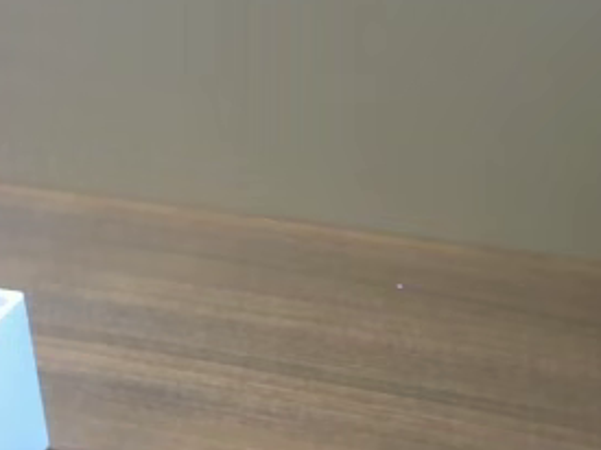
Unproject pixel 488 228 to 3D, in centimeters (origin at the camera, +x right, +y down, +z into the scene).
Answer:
(16.6, 0.3, 61.1)

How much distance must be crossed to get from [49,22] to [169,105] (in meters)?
0.122

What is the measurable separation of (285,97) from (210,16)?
0.088 meters

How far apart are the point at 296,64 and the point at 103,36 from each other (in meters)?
0.170

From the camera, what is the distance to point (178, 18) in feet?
2.005

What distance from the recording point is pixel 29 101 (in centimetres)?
68.1

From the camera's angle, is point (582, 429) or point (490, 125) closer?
point (582, 429)

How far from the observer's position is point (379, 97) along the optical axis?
591mm

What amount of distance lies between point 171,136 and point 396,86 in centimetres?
21.0

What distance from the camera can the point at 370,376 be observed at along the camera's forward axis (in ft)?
1.452

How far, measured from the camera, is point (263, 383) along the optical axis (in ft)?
1.423

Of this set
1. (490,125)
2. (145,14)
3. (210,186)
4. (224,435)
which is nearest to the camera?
(224,435)

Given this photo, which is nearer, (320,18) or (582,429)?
(582,429)

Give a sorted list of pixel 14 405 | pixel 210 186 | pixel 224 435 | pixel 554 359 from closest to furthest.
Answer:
pixel 14 405 → pixel 224 435 → pixel 554 359 → pixel 210 186

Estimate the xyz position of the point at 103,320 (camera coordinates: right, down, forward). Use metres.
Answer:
(-0.132, 0.065, 0.497)

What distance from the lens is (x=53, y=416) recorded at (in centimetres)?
40.3

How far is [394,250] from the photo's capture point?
2.013 ft

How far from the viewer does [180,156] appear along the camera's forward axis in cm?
66.2

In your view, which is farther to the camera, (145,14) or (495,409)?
(145,14)

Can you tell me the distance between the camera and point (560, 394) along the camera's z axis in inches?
16.84

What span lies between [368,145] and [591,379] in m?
0.271

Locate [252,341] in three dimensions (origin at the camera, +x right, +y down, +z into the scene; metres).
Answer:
(-0.030, 0.078, 0.474)

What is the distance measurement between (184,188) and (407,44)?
9.68 inches
